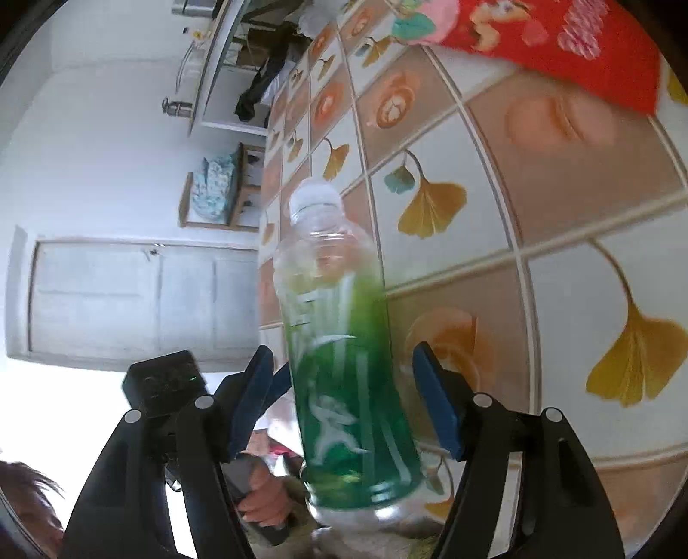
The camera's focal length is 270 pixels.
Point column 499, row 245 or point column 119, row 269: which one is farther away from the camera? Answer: Point column 119, row 269 is the more distant one.
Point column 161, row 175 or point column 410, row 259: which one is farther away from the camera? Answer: Point column 161, row 175 is the more distant one.
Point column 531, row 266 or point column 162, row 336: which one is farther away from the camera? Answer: Point column 162, row 336 is the more distant one.
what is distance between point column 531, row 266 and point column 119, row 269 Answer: Somewhere around 196.6 centimeters.
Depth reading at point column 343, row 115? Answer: Depth: 22.9 centimeters.
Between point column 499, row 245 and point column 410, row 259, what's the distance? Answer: Approximately 5.7 centimeters.
